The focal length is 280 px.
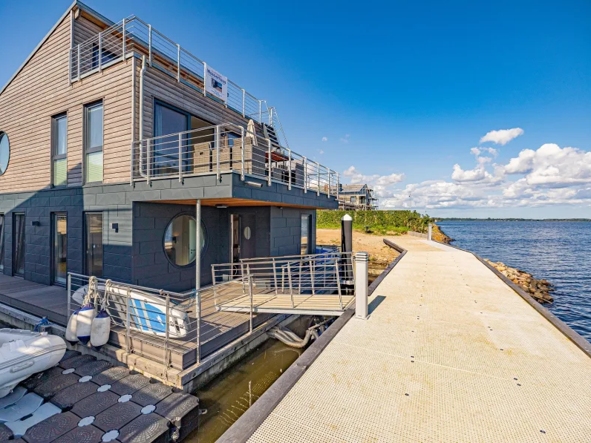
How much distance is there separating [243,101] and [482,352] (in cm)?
1012

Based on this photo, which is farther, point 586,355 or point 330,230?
point 330,230

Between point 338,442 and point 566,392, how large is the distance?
2.70 meters

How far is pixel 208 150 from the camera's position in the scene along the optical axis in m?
7.39

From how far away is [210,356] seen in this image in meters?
4.83

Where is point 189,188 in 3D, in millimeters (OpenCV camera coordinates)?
(-2246, -708, 5927)

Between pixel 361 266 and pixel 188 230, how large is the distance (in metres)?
5.12

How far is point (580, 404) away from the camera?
2.97 metres

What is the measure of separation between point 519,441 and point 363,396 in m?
1.33

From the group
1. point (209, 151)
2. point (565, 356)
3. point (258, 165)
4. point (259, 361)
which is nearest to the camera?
point (565, 356)

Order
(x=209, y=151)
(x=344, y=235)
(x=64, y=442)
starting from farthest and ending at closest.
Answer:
1. (x=344, y=235)
2. (x=209, y=151)
3. (x=64, y=442)

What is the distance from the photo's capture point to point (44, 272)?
8.44 metres

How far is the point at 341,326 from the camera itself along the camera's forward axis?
16.6 feet

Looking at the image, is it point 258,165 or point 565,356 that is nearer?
point 565,356

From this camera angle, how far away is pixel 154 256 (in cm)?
704

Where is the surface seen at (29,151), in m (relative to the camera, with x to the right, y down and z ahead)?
(-8.91, -2.33, 9.23)

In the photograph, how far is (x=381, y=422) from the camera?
2.66 metres

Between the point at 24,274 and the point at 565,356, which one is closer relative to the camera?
the point at 565,356

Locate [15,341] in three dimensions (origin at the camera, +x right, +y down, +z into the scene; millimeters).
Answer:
(-4291, 1844, 4227)

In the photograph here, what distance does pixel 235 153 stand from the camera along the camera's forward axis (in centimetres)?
758

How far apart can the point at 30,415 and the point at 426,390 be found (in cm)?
495

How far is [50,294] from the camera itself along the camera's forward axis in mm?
7337

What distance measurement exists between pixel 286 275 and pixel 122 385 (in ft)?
18.6
